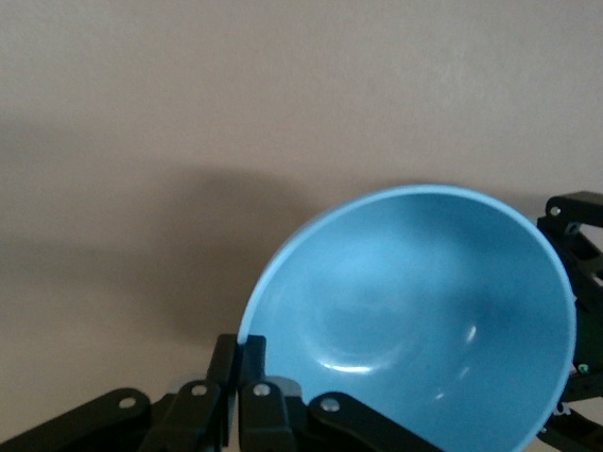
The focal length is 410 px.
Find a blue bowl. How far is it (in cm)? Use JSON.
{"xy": [419, 301], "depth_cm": 21.0}
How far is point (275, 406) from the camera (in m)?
0.110
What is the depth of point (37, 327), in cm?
30.0
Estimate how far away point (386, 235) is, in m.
0.196
